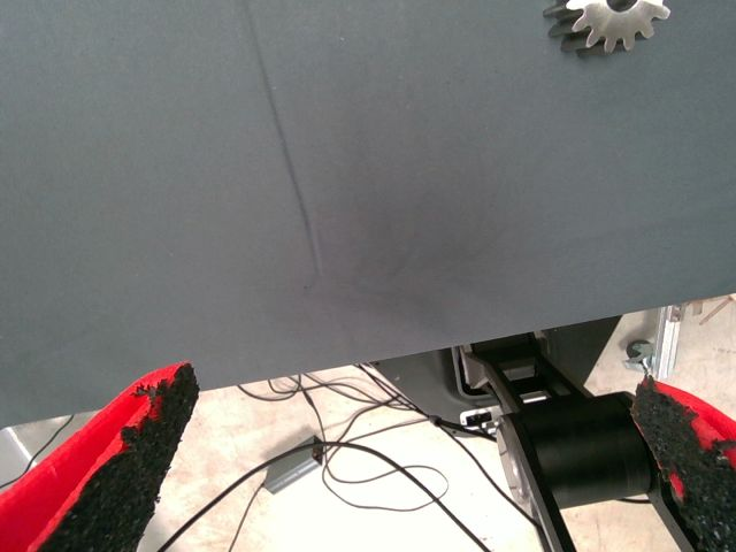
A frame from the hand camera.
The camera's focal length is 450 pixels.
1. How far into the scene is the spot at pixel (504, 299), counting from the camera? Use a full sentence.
The distance between the camera and the spot at pixel (504, 299) comes out to 29.3 centimetres.
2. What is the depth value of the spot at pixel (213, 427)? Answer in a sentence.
Relative to the camera, the spot at pixel (213, 427) sits at a depth of 142.4 centimetres.
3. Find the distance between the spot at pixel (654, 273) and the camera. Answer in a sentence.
Looking through the camera, the spot at pixel (654, 273) is about 28.9 centimetres away.
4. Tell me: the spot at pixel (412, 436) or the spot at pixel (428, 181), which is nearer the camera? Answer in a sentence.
Between the spot at pixel (412, 436) and the spot at pixel (428, 181), the one closer to the camera is the spot at pixel (428, 181).
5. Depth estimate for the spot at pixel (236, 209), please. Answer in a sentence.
The range from the camera to the spot at pixel (236, 209) is 26.2 centimetres.
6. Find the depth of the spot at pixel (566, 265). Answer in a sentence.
Along the camera's viewing axis, the spot at pixel (566, 265) is 28.5 centimetres out.
